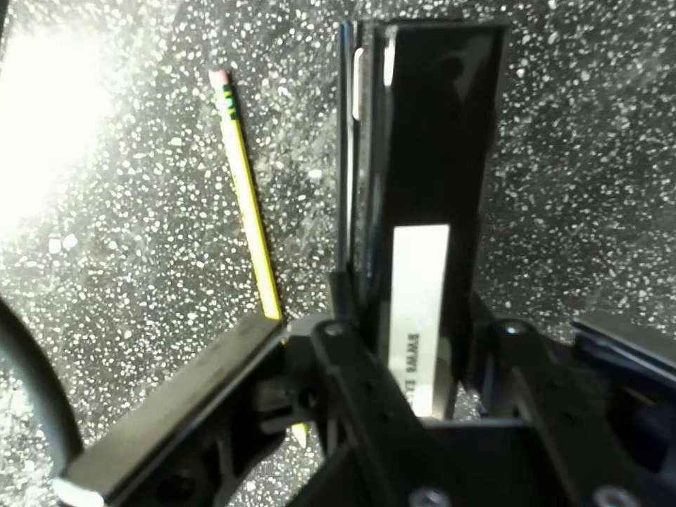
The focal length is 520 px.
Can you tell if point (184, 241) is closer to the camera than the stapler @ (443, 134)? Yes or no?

no

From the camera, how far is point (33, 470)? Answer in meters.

0.253 m

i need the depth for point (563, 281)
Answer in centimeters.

24.8 cm

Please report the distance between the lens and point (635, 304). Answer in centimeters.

25.6 cm

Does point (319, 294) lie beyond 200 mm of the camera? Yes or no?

yes

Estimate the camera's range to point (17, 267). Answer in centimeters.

21.6 cm

